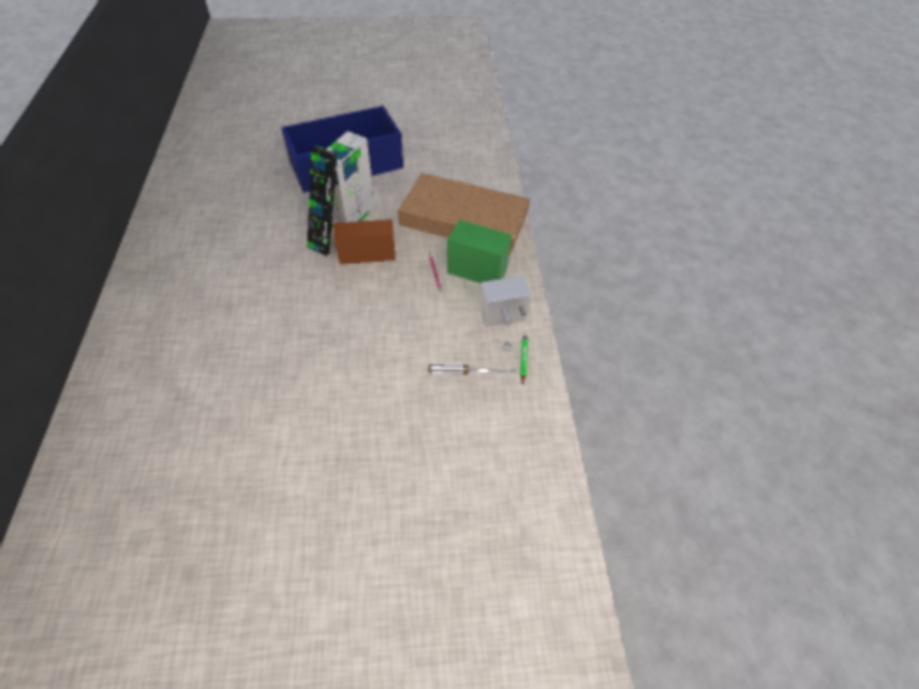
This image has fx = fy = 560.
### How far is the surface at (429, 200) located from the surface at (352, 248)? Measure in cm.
19.3 centimetres.

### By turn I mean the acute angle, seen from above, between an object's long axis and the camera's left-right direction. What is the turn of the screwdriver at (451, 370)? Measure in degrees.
1 deg.

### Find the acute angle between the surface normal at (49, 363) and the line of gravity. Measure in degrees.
90 deg.

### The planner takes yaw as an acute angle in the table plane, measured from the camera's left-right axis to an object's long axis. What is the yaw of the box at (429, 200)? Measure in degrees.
19 deg.

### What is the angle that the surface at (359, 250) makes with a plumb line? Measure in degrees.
0 deg.

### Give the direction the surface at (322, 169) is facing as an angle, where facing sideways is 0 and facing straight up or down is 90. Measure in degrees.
21 deg.

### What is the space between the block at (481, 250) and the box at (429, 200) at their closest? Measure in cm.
3.1 centimetres.

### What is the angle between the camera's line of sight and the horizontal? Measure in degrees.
54 deg.

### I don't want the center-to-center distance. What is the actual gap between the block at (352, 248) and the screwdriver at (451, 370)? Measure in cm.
25.1 centimetres.

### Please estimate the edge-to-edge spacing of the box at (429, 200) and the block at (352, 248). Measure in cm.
5.4 centimetres.

